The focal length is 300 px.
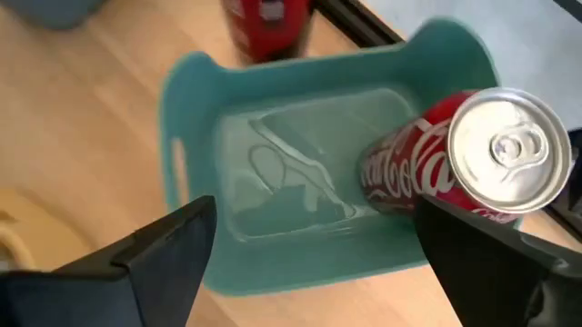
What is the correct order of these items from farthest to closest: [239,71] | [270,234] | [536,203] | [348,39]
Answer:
[348,39] → [270,234] → [239,71] → [536,203]

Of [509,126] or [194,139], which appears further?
[194,139]

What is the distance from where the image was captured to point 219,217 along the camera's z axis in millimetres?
234

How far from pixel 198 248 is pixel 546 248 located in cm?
9.0

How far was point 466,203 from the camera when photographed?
0.410 ft

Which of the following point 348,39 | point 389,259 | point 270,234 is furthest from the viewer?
point 348,39

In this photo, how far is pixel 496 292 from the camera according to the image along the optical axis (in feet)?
0.233

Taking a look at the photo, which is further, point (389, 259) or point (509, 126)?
point (389, 259)

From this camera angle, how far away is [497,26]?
27.1 centimetres

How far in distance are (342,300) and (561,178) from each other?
0.170 m

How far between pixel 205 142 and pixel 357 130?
127 mm

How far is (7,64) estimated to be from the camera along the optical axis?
26.0cm

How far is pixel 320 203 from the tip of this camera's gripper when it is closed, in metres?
0.134

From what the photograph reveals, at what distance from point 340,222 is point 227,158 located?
0.108m

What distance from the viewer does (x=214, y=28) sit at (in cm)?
26.8

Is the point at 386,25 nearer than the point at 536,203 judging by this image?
No

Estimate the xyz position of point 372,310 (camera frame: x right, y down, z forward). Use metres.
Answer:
(0.065, 0.117, 0.233)

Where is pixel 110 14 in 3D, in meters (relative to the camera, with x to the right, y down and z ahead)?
(-0.167, -0.139, 0.269)

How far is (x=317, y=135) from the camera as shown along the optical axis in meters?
0.251

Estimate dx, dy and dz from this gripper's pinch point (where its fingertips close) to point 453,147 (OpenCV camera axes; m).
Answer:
(0.059, -0.026, 0.015)

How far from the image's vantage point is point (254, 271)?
0.185 meters

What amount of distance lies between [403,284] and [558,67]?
0.243 meters

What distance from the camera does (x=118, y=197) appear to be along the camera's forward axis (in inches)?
9.58

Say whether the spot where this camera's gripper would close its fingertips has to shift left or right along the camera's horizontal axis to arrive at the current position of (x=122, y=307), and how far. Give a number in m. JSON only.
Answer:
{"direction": "left", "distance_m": 0.043}

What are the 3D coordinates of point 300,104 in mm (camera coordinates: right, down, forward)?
(8, -52, 253)

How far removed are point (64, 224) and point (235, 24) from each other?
0.201 meters

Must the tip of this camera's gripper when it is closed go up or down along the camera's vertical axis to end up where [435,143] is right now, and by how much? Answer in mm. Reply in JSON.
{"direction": "up", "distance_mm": 28}
